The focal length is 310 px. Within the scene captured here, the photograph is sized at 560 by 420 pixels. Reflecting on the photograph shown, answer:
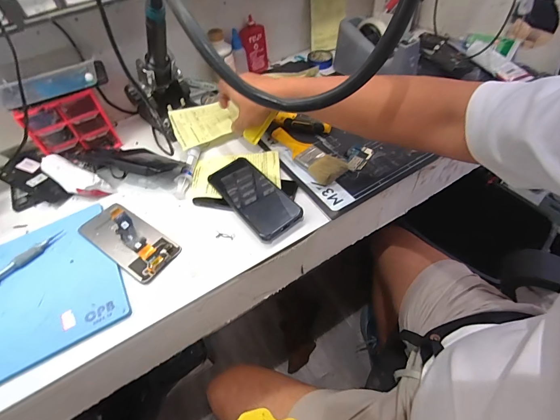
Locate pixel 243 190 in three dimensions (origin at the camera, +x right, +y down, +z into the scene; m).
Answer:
(-0.102, -0.056, 0.872)

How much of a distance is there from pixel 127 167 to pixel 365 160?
0.401m

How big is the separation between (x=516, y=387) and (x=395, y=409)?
0.233 meters

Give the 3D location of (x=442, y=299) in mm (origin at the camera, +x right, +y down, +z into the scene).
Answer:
(293, 161, 568)

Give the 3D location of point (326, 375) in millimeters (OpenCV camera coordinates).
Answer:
(149, 535, 1013)

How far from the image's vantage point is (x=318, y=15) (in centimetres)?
76.1

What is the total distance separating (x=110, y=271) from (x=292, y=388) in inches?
13.89

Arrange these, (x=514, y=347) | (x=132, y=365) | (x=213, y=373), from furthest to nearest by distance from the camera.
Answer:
(x=213, y=373), (x=132, y=365), (x=514, y=347)

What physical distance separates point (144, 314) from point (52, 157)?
0.365 meters

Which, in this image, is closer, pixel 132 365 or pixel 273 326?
pixel 132 365

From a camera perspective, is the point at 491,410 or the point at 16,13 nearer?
the point at 491,410

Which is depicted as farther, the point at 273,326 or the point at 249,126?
the point at 273,326

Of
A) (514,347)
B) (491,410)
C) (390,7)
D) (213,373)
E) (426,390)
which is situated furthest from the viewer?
(213,373)

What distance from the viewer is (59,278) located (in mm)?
439

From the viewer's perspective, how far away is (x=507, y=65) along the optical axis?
0.662 m

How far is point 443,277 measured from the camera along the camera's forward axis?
0.608 metres

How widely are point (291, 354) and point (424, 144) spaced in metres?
0.893

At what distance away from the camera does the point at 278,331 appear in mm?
1096

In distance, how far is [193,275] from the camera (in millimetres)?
432

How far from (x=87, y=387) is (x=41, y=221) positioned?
0.921 feet

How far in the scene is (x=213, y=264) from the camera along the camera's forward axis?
0.442 metres

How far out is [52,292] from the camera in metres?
0.426

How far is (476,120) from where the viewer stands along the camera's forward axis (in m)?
0.334
